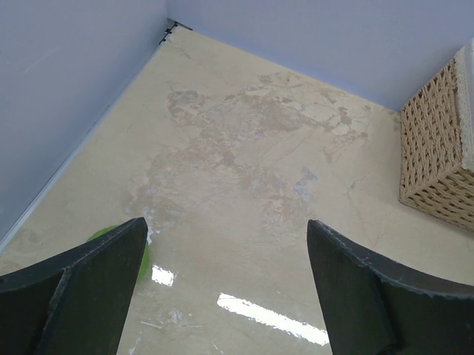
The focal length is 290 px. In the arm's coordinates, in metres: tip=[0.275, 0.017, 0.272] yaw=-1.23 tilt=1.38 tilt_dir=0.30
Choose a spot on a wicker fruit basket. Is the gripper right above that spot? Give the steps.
Wicker fruit basket: pixel (437, 181)
Spot straight below the gripper: (196, 299)
Gap right in the picture ≈ 0.348 m
Gap up in the picture ≈ 0.162 m
Picture right, in the arm's axes = (cos(yaw), sin(yaw)) = (cos(-1.23), sin(-1.23)) = (0.334, -0.942)
Picture up, in the arm's axes = (-sin(yaw), cos(yaw)) = (0.942, 0.334)
Move = gap right · picture right + gap up · picture up = 0.348 · (0.334, -0.942) + 0.162 · (0.942, 0.334) = (0.269, -0.274) m
Goal = tip + move = (0.275, 0.017) + (0.269, -0.274) = (0.544, -0.257) m
Length of the move = √(0.269² + (-0.274)²) = 0.384 m
Lined up (within 0.02 m)? 0.384 ≥ 0.02, so no
